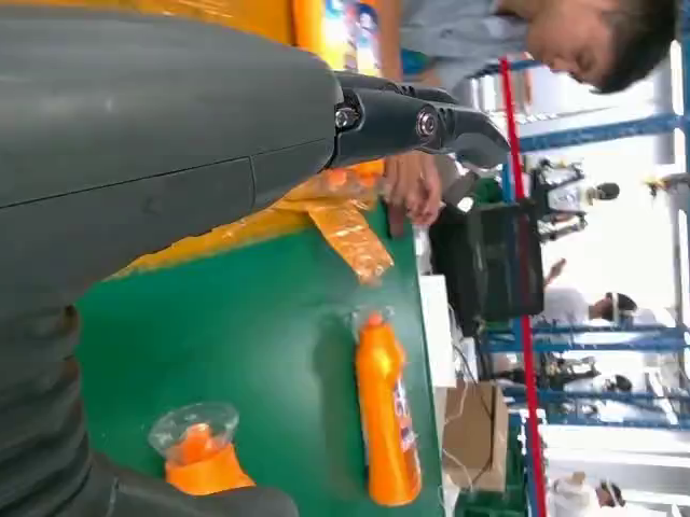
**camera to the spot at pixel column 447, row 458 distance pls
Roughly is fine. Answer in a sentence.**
That's 1077 mm.

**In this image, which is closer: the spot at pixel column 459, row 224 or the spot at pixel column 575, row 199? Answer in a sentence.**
The spot at pixel column 459, row 224 is closer.

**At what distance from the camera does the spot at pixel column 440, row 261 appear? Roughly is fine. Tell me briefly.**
Somewhere near 1145 mm.

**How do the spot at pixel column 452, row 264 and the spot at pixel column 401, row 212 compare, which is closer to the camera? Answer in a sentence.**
Pretty sure it's the spot at pixel column 401, row 212.

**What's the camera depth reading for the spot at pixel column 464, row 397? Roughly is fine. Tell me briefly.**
Somewhere near 1116 mm.

